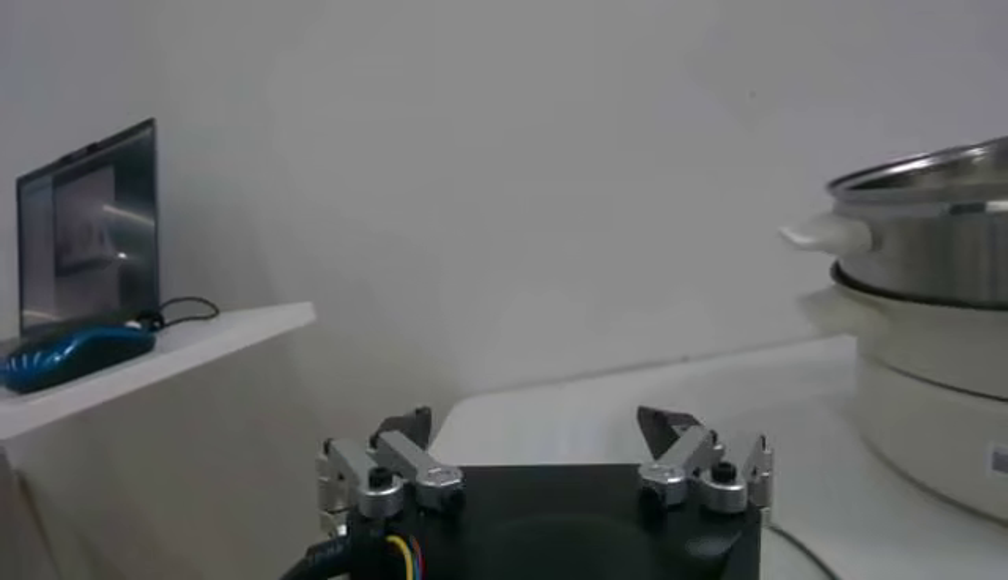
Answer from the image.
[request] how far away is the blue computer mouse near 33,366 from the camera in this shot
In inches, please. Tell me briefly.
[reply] Looks like 14 inches.
